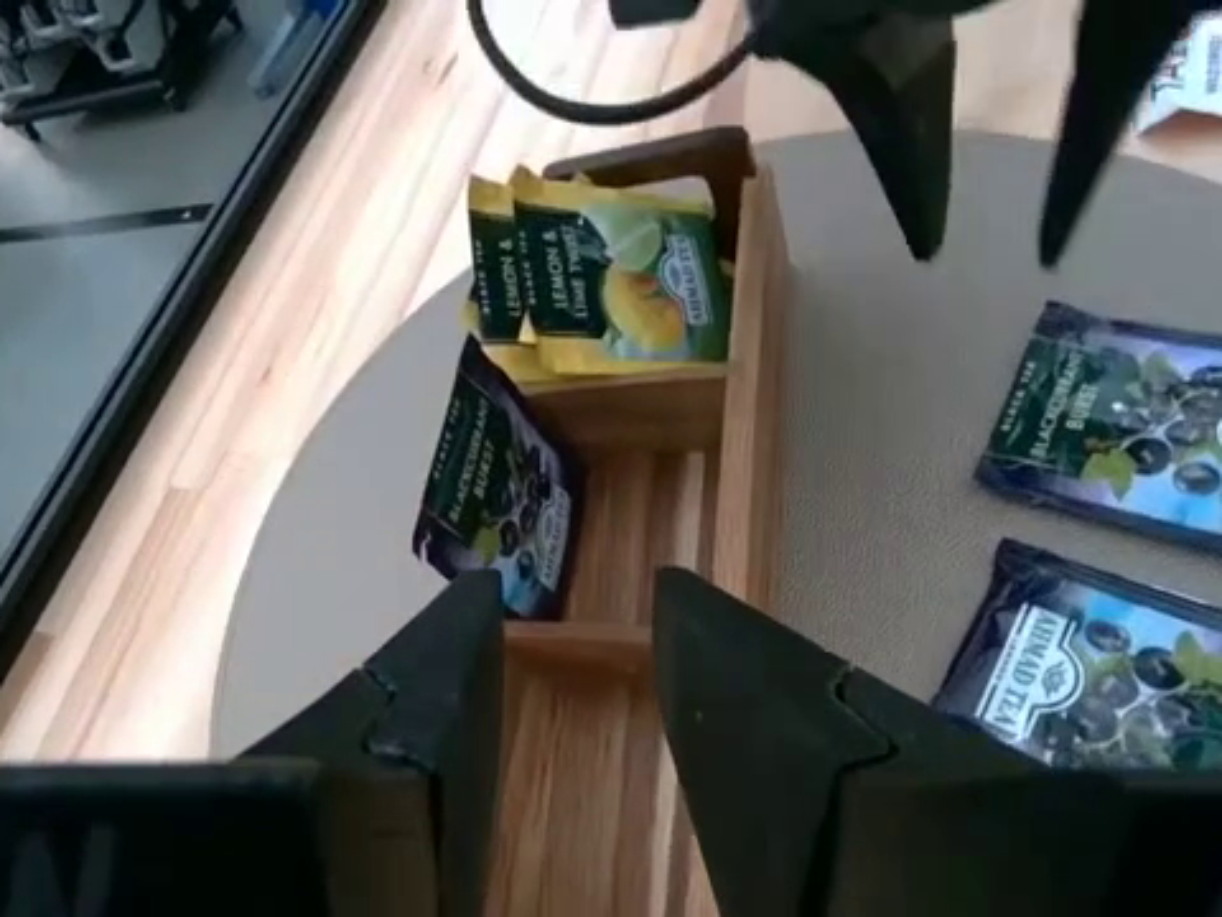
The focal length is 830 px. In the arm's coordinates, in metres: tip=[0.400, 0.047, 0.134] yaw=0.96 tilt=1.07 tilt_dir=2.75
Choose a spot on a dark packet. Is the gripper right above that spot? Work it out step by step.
Dark packet: pixel (500, 482)
Going straight down, the gripper lands at: (749, 851)
Offset right in the picture ≈ -0.042 m
Offset up in the picture ≈ 0.086 m
Picture right, in the arm's axes = (cos(yaw), sin(yaw)) = (cos(0.96), sin(0.96)) = (0.574, 0.819)
Picture up, in the arm's axes = (-sin(yaw), cos(yaw)) = (-0.819, 0.574)
Move = offset right · picture right + offset up · picture up = -0.042 · (0.574, 0.819) + 0.086 · (-0.819, 0.574) = (-0.095, 0.015) m
New position = tip + move = (0.400, 0.047) + (-0.095, 0.015) = (0.305, 0.062) m
Distance to move = √((-0.095)² + 0.015²) = 0.096 m
Lined up (within 0.02 m)? 0.096 ≥ 0.02, so no
